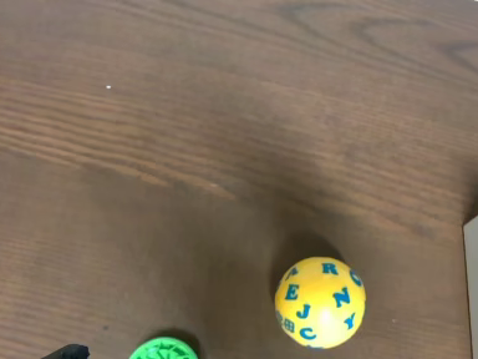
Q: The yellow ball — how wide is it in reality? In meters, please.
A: 0.061 meters
